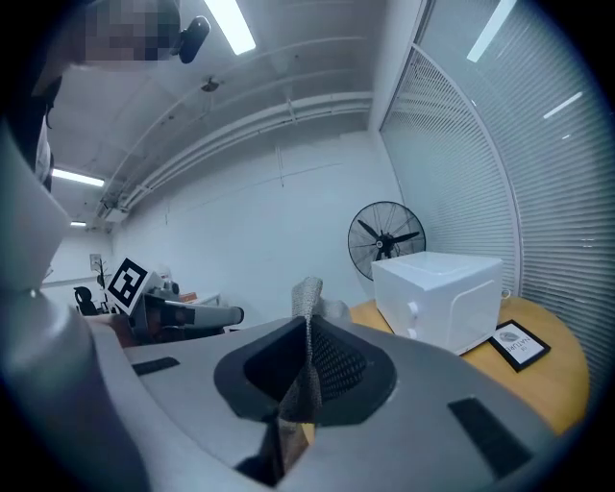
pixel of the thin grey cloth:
[308, 300]
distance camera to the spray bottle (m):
no spray bottle in view
